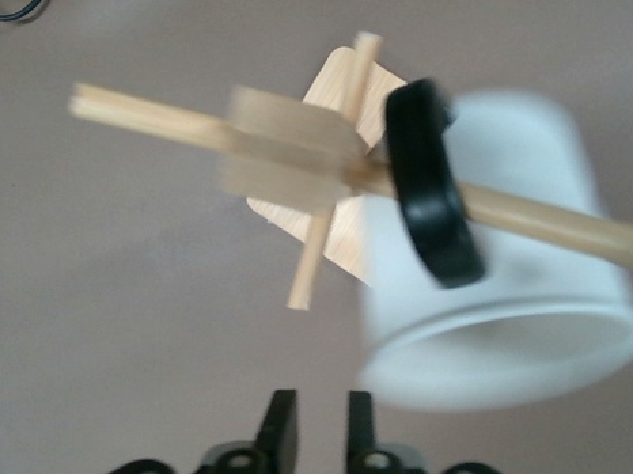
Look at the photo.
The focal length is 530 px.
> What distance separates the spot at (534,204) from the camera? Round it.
13 centimetres
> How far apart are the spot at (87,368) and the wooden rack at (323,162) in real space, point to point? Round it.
47 centimetres
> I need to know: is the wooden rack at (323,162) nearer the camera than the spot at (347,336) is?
yes
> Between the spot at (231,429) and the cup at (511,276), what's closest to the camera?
the cup at (511,276)
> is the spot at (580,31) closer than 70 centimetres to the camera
yes
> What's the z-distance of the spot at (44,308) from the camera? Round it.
52 centimetres
